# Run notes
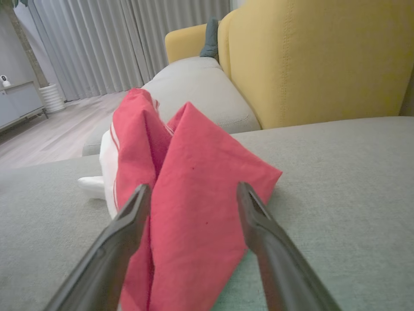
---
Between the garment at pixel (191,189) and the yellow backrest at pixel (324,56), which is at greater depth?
the yellow backrest
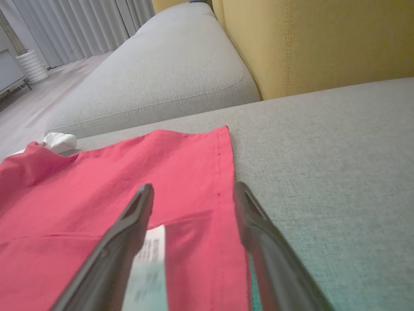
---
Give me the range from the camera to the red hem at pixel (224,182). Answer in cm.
17.1 cm
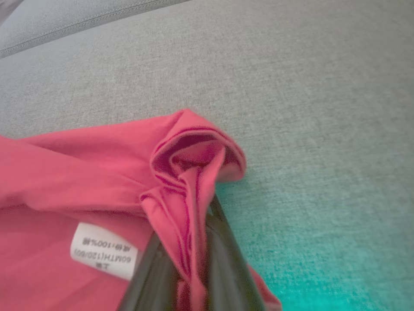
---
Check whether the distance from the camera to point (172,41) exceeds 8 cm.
yes
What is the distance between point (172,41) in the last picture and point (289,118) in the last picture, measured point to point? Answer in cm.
12.4 cm
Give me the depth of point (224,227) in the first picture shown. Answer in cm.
16.4 cm
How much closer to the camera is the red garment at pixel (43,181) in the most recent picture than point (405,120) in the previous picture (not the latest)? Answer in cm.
12.7 cm
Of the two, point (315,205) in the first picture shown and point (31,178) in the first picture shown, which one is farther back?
point (31,178) in the first picture shown
